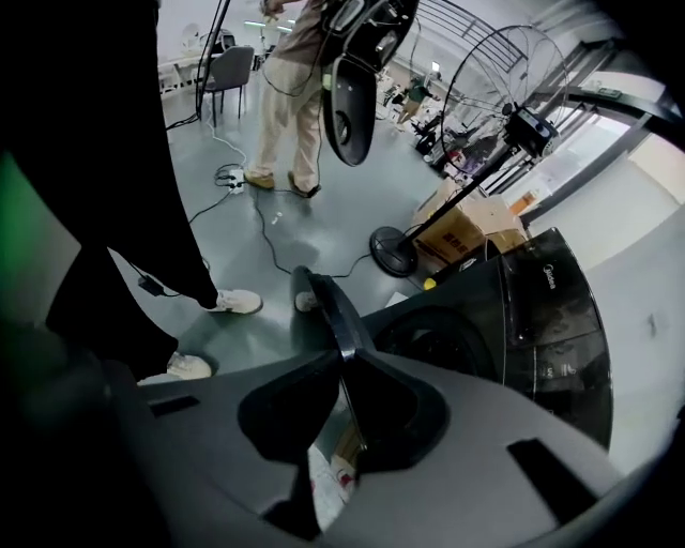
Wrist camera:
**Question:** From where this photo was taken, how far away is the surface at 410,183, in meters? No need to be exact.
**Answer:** 1.74 meters

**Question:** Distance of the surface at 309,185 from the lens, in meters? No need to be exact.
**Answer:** 1.01 meters

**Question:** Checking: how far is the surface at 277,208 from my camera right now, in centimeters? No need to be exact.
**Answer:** 94 centimeters

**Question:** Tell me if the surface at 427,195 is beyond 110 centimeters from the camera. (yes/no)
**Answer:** yes

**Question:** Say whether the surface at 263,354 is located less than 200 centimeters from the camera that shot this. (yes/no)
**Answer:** yes

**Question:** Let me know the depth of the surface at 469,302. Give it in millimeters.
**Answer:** 273 millimeters

